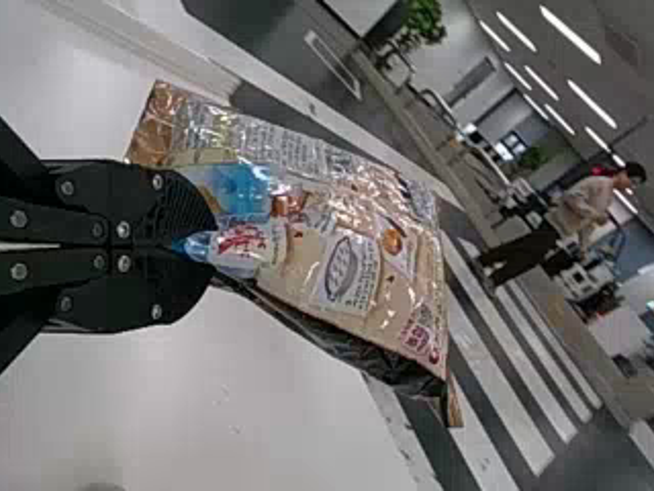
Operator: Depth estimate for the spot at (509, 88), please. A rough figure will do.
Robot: About 10.3m
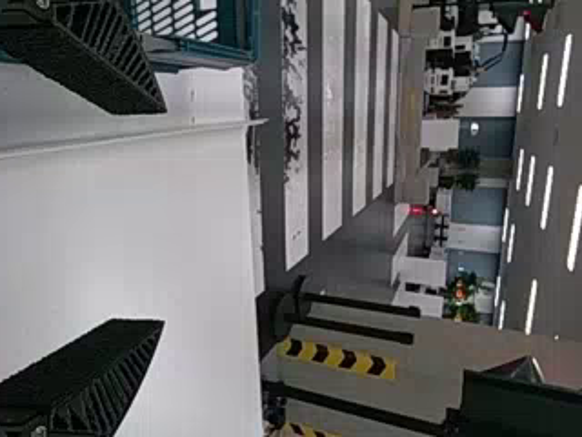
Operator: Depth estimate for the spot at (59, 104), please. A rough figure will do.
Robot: About 0.4m
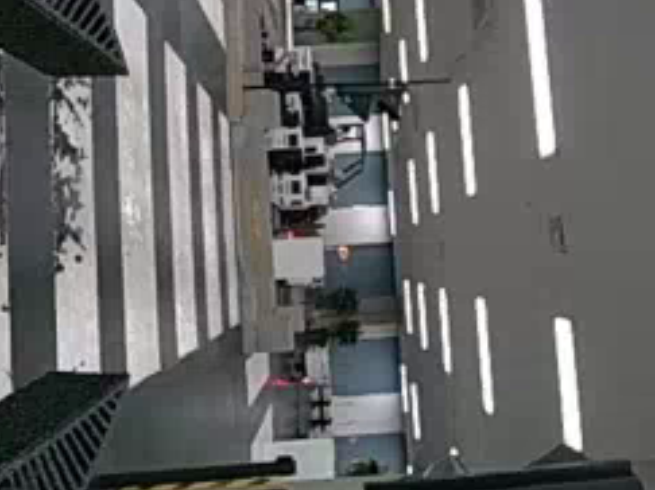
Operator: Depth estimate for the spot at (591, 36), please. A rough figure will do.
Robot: About 3.4m
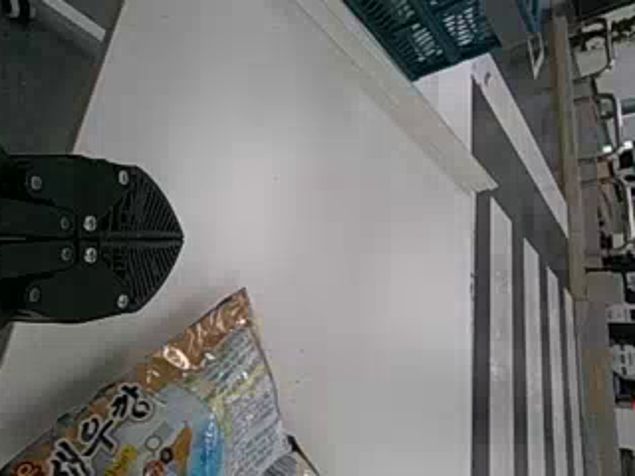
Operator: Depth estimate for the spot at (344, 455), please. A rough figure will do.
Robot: About 0.4m
